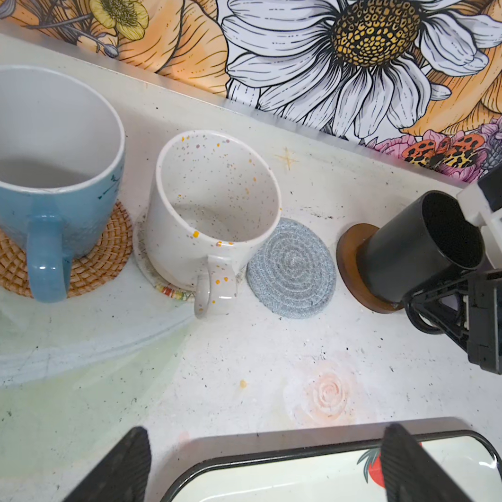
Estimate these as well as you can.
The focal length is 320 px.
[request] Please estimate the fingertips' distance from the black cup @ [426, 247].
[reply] 0.256 m.
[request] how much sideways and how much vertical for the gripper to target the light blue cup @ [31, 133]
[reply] Go 0.148 m left and 0.066 m up.
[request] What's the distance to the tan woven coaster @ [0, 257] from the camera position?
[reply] 0.230 m from the camera.
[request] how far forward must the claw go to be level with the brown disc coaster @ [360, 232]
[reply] Still 0.311 m.
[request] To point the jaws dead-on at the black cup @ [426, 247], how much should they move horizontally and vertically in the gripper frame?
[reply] It's 0.149 m right and 0.031 m down in the gripper's frame.
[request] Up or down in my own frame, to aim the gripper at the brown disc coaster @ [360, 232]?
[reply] You'd move down.
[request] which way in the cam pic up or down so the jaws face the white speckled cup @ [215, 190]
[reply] The answer is up.
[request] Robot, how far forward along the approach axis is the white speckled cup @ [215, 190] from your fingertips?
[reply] Roughly 0.220 m.
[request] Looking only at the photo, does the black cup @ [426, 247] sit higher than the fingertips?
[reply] Yes.
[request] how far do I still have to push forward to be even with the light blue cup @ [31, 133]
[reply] About 0.157 m.
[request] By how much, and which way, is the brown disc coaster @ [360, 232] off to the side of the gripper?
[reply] From here, 0.120 m right.
